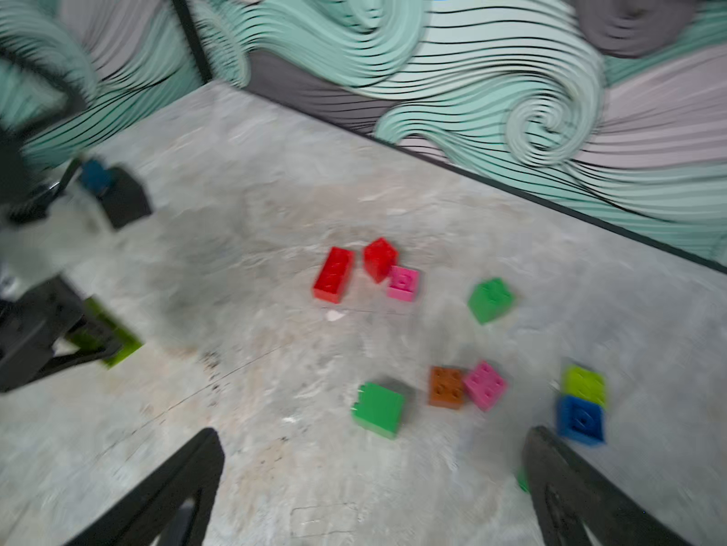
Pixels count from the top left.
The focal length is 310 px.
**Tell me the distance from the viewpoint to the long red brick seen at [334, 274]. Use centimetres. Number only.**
37.4

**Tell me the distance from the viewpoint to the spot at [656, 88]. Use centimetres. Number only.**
36.1

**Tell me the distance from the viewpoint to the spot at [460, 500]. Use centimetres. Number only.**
27.2

